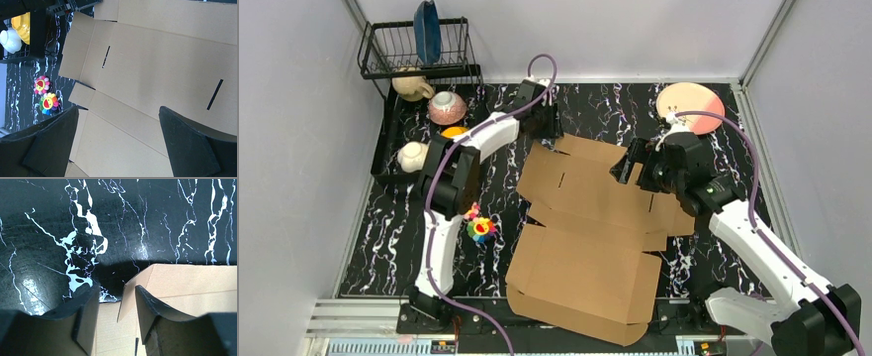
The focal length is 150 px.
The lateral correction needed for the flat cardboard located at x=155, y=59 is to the right.
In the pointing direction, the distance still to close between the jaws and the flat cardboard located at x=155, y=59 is 16.9cm.
